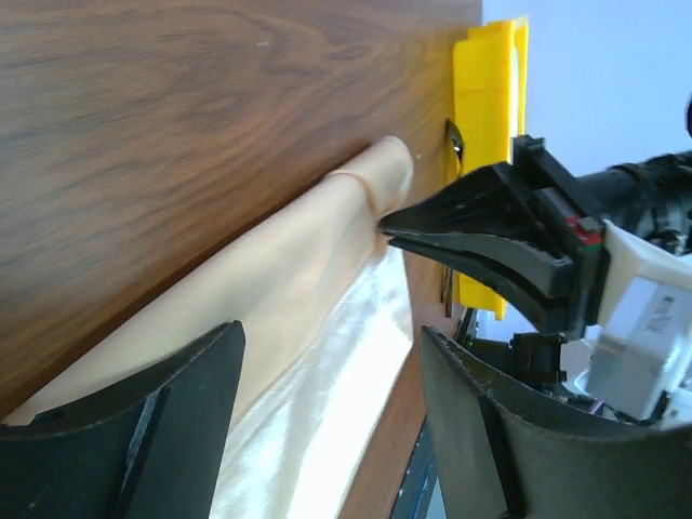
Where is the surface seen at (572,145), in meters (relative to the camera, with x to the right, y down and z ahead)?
(0.362, -0.194, 0.689)

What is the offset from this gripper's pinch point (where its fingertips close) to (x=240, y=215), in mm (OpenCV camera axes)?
(-35, -43, 14)

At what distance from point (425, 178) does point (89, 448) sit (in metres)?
0.368

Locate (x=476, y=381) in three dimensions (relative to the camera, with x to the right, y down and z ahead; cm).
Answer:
(2.7, 2.6, 9.3)

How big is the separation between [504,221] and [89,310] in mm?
202

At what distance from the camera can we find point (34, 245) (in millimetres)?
97

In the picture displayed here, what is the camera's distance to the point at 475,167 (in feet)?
1.643

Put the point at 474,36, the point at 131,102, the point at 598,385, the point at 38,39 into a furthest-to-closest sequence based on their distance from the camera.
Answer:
the point at 474,36 → the point at 598,385 → the point at 131,102 → the point at 38,39

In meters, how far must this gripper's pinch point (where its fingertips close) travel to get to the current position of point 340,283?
0.090

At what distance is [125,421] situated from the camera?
0.070 meters

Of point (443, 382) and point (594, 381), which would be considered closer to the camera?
point (443, 382)

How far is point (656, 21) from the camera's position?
1.901 feet

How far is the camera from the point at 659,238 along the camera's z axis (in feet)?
0.696

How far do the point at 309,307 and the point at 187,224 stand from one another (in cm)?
8.3

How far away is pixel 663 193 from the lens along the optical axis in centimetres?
21.0

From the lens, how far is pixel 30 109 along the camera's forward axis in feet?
0.310

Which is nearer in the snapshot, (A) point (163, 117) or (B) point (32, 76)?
(B) point (32, 76)

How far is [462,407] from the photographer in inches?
3.65

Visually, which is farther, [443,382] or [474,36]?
[474,36]

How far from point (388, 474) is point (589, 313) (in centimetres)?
23.7

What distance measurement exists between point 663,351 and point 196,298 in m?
0.162

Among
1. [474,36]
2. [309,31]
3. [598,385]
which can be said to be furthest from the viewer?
[474,36]

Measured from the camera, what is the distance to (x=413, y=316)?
39.4cm

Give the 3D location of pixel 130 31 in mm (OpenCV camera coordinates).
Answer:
(-61, -64, 115)

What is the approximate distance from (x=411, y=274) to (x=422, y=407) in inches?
6.55

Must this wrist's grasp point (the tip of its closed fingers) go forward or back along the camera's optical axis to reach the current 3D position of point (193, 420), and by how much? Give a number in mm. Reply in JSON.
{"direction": "back", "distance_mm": 48}

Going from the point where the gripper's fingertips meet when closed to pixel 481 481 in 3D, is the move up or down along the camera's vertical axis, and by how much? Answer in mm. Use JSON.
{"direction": "down", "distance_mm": 17}
